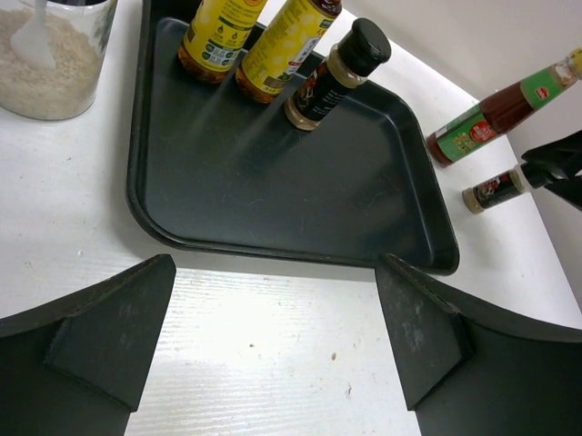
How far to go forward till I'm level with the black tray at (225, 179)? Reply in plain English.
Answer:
For the fingertips to be even with the black tray, the arm must advance 4.6 in.
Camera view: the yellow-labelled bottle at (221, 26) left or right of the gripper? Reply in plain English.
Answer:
With respect to the fingers, the yellow-labelled bottle at (221, 26) is located on the left.
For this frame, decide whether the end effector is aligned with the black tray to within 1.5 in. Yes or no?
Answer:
no
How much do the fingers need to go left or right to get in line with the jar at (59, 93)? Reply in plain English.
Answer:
The lateral shift required before the jaws line up with the jar at (59, 93) is 4.9 in left.
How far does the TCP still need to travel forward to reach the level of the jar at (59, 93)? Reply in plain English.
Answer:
In the pointing direction, the distance still to close between the jaws and the jar at (59, 93) is 4.0 in.
